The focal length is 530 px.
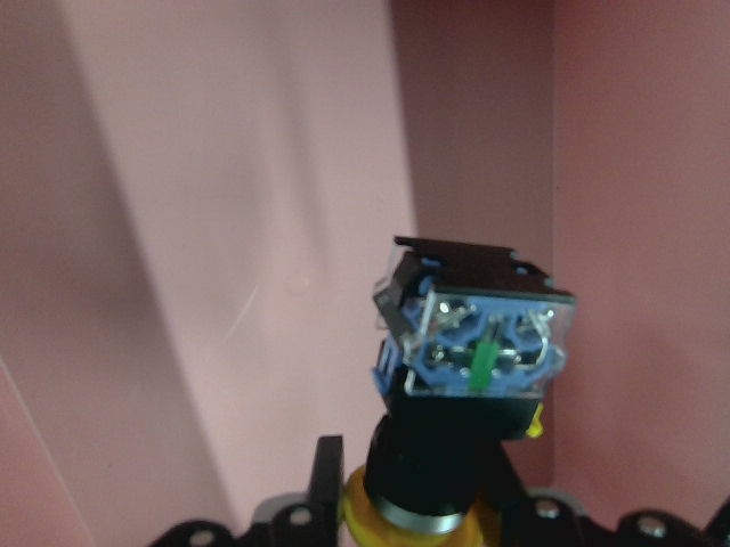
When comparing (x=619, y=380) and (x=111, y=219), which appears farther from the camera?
(x=619, y=380)

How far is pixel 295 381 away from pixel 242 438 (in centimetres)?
3.4

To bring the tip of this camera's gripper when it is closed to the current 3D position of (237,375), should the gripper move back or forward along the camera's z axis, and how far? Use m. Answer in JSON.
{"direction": "forward", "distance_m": 0.049}

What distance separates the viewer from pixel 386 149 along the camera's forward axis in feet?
0.62

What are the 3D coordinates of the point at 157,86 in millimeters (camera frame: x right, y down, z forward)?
(-66, -60, 166)

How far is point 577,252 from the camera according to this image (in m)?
0.21

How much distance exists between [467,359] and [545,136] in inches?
5.02

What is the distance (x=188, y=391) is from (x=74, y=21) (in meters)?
0.13

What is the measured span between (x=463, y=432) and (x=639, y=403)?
4.66 inches

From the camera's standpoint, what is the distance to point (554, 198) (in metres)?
0.21

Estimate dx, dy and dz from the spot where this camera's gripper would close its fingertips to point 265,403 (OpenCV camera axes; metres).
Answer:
(-0.054, -0.005, 0.056)

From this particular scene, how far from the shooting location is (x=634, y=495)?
217 millimetres

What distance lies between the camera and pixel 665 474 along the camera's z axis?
0.641ft

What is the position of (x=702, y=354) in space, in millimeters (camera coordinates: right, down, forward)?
(104, 25, 164)

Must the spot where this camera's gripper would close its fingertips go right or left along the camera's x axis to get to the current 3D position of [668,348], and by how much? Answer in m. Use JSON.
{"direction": "right", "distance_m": 0.089}

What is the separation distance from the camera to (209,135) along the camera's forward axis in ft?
0.57

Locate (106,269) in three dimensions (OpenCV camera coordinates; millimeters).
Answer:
(-90, -2, 184)

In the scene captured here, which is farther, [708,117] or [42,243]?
[42,243]

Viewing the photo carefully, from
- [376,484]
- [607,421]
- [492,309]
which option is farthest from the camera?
[607,421]

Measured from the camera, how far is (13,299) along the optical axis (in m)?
0.18

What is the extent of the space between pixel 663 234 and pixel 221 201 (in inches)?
5.71

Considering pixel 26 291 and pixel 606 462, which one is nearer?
pixel 26 291

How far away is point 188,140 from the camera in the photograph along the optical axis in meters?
0.17

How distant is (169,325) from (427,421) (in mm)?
121

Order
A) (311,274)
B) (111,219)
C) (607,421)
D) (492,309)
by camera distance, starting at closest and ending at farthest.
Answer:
1. (492,309)
2. (111,219)
3. (311,274)
4. (607,421)

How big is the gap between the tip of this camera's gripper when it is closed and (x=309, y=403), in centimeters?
7.0

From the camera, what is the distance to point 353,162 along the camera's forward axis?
189 millimetres
